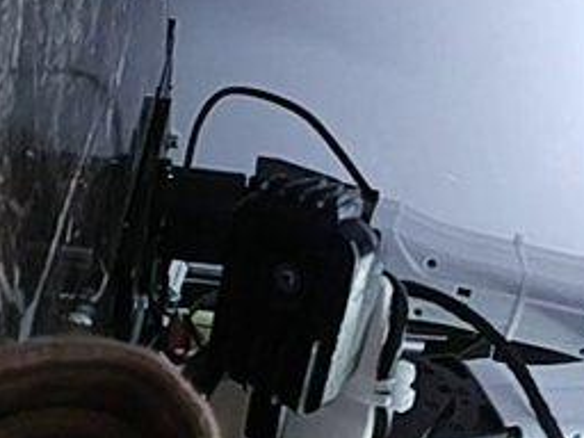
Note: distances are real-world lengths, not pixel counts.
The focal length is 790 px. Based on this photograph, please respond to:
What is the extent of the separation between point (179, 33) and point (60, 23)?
0.473 metres

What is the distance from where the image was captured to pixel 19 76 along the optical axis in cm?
15.6

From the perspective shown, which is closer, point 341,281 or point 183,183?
point 341,281

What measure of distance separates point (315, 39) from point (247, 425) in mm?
512

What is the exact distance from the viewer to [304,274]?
184mm

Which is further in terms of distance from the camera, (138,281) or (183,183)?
(183,183)

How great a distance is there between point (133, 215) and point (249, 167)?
0.293 meters

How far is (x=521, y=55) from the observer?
703mm

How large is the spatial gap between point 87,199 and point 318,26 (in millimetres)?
426

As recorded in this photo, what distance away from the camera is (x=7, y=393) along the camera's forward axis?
0.278 ft

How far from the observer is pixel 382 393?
20.7cm

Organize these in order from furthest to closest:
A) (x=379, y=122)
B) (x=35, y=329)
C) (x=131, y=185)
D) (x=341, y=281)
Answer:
(x=379, y=122) → (x=131, y=185) → (x=35, y=329) → (x=341, y=281)

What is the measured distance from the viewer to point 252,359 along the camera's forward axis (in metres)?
0.194

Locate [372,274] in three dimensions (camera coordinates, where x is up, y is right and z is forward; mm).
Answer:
(-13, 19, 185)

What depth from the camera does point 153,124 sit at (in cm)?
53.7

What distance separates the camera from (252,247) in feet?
0.623

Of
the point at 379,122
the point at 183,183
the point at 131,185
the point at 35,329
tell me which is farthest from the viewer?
the point at 379,122

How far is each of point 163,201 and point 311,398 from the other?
1.047 feet

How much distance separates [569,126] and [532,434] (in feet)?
1.620

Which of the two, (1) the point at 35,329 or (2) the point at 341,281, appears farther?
(1) the point at 35,329

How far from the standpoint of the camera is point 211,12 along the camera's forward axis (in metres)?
0.646

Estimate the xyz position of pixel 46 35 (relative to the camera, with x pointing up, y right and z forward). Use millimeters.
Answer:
(44, -59, 179)

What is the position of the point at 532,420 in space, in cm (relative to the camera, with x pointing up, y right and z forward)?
(-8.9, 10.8, 33.1)
